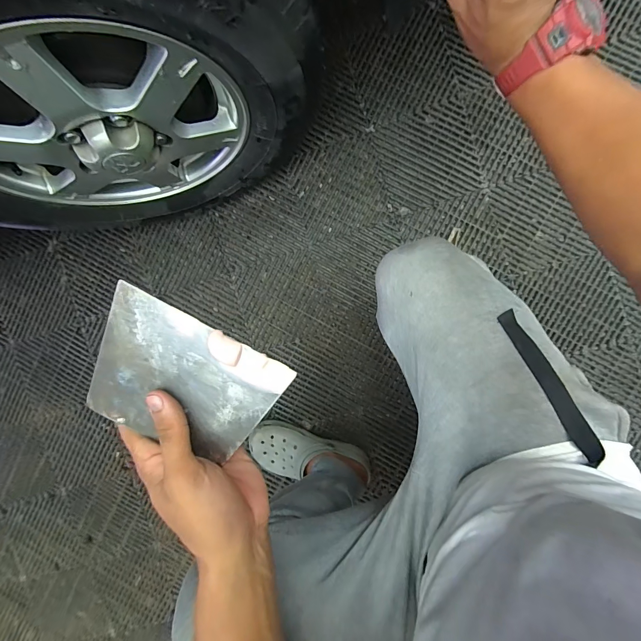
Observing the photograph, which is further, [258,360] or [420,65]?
[420,65]

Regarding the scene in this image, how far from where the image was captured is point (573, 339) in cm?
73.2

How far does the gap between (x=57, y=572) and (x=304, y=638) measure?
92.3 cm

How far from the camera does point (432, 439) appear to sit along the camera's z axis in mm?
427

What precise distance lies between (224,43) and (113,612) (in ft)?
4.079

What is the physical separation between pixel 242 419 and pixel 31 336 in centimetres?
87.6

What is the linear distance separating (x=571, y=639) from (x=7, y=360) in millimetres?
1166

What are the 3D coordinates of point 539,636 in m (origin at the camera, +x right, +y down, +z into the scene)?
(0.129, 0.186, 0.197)

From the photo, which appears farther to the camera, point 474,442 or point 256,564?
point 474,442

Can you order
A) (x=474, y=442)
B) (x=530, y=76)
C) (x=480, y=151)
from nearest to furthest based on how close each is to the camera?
1. (x=530, y=76)
2. (x=474, y=442)
3. (x=480, y=151)

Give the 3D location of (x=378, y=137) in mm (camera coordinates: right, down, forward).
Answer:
(128, -405, 739)

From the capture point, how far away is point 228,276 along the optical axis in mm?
792

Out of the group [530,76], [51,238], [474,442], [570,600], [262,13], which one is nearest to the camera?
[570,600]

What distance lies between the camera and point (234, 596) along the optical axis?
238 millimetres

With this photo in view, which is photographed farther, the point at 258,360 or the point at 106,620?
the point at 106,620

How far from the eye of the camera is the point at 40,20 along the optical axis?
289mm

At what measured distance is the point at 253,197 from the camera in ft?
2.530

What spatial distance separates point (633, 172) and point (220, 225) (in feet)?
2.377

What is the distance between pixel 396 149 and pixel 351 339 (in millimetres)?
437

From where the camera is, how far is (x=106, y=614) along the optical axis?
861 millimetres

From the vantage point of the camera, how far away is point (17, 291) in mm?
828

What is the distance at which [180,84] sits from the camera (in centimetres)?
40.7

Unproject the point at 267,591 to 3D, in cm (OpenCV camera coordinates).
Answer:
(-4.2, 21.2, 26.0)
